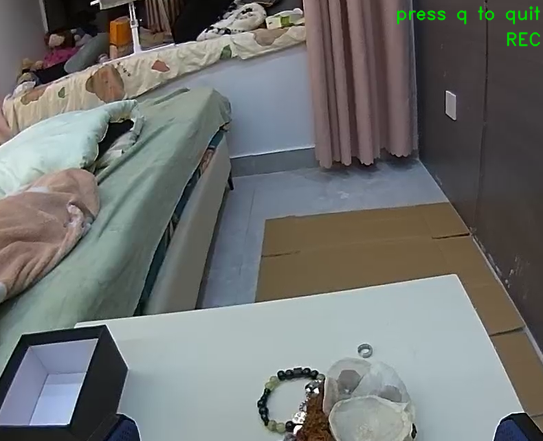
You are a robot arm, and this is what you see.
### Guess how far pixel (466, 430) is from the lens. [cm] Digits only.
25.7

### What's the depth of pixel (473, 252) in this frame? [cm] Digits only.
115.7

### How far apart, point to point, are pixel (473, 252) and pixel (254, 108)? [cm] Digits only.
109.2

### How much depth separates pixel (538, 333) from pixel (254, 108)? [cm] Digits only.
99.1

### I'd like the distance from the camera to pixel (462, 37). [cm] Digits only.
110.6

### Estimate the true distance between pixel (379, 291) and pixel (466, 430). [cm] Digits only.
18.3

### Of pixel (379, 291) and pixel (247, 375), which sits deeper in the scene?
pixel (379, 291)

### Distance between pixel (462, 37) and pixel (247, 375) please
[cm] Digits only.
118.2

